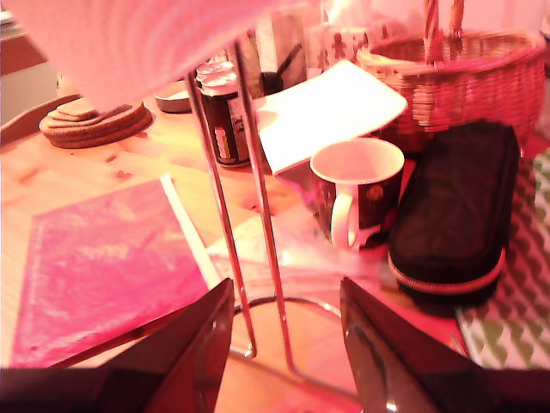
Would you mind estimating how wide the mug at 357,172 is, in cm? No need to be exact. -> 7 cm
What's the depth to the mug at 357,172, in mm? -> 370 mm
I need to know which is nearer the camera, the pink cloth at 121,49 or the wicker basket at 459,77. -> the pink cloth
